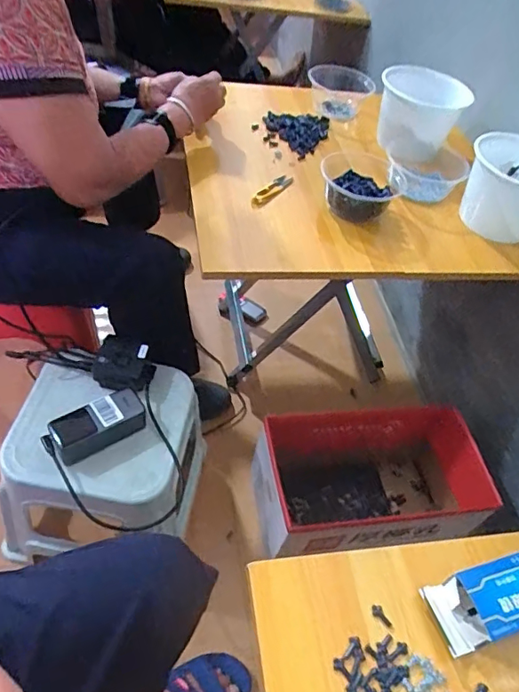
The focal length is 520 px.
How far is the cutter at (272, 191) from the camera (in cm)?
89.0
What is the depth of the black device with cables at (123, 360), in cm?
84.8
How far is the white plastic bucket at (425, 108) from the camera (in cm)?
94.2
